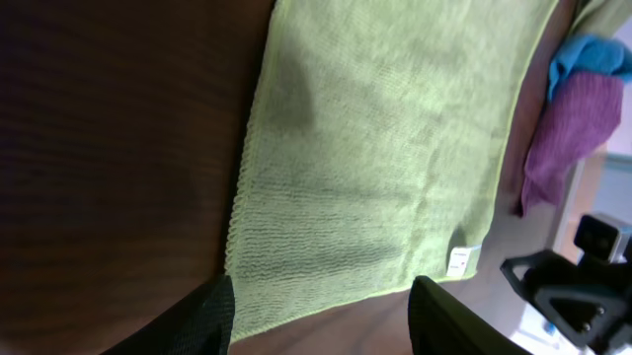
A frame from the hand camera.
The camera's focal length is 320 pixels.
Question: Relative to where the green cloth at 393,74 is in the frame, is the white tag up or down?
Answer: Down

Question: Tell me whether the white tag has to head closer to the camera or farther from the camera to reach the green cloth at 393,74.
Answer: Closer

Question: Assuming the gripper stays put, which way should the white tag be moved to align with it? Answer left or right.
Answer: Left

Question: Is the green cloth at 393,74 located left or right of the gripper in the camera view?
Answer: Right

